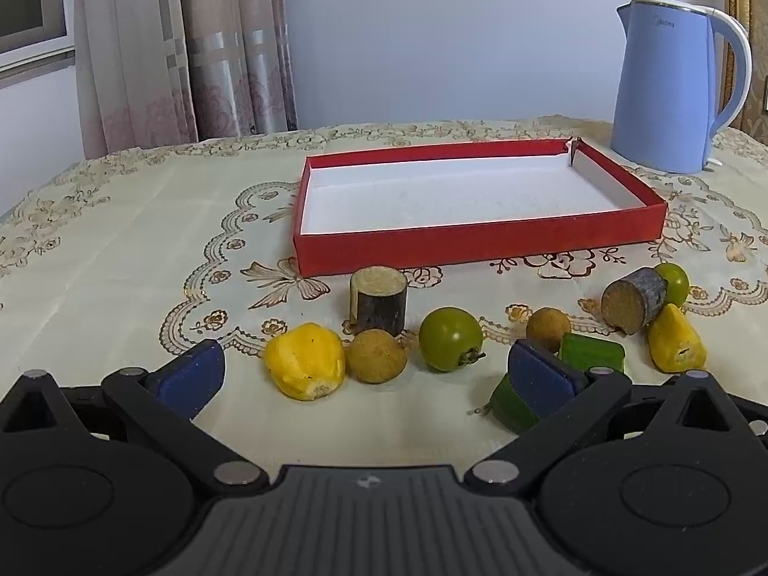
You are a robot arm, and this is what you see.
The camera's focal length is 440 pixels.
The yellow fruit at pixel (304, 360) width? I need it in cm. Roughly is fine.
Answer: Approx. 4 cm
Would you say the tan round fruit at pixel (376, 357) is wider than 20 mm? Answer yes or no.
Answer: Yes
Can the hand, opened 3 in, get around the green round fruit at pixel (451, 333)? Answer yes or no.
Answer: Yes
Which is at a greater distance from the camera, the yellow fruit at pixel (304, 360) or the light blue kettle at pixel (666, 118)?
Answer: The light blue kettle
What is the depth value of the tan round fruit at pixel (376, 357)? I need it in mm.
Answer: Approx. 223 mm
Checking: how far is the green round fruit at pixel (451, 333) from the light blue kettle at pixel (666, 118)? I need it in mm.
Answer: Approx. 476 mm
